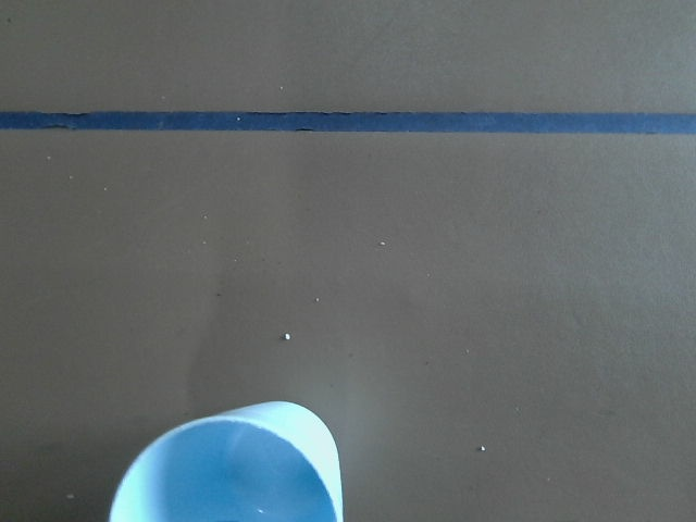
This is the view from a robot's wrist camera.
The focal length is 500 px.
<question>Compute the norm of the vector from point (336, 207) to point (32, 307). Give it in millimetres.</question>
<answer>167 mm</answer>
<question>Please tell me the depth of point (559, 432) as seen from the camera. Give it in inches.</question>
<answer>9.2 in</answer>
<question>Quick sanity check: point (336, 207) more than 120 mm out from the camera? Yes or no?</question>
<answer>Yes</answer>
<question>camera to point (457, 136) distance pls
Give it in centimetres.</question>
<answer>25.0 cm</answer>
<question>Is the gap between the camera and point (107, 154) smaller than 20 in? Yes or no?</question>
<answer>Yes</answer>
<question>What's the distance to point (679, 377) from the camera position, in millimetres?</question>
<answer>232 mm</answer>
